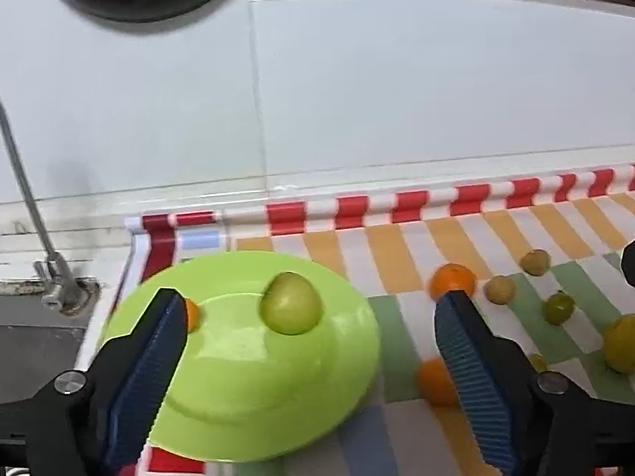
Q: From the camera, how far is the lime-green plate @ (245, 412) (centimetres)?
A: 27.3 centimetres.
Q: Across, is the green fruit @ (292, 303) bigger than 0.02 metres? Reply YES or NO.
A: YES
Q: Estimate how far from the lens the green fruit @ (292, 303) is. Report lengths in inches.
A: The green fruit @ (292, 303) sits about 12.8 inches away.
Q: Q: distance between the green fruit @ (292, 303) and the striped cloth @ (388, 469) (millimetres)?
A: 144 millimetres or so.
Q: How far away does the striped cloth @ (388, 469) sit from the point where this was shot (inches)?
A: Approximately 9.3 inches.
